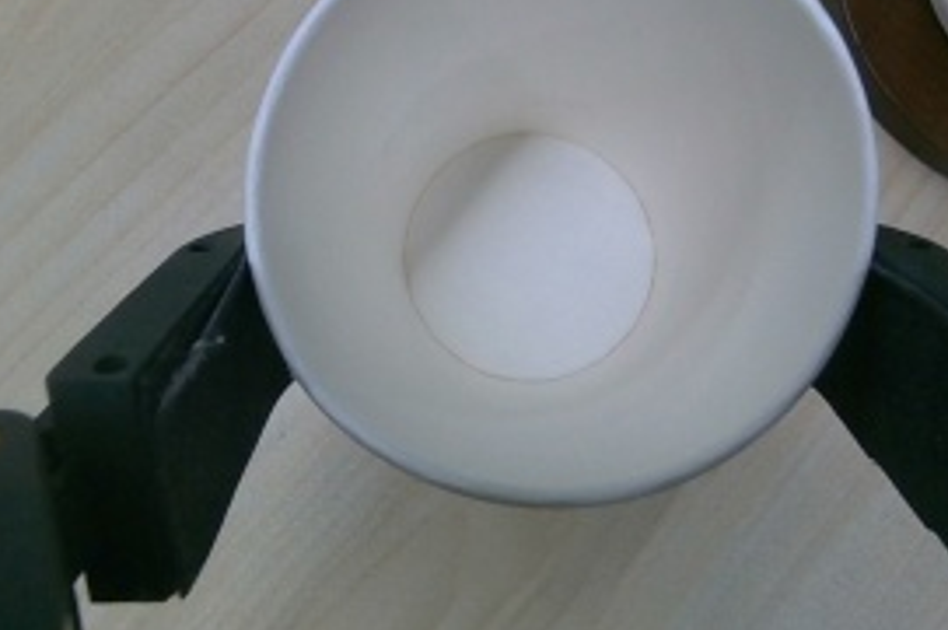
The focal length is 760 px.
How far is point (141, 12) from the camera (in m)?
0.176
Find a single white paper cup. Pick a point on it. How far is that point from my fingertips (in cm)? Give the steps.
Where the fingertips would meet: pixel (541, 267), depth ~ 11.4 cm
Single white paper cup: pixel (557, 194), depth ~ 13.7 cm
Forward = object depth - fingertip depth = 13.7 - 11.4 = 2.3 cm
Right of the fingertips ~ 0.5 cm
Down from the fingertips ~ -1.2 cm
Total distance = sqrt(forward**2 + right**2 + down**2) = sqrt(2.3**2 + 0.5**2 + (-1.2)**2) = 2.6 cm
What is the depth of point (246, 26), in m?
0.175
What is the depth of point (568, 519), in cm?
16.0
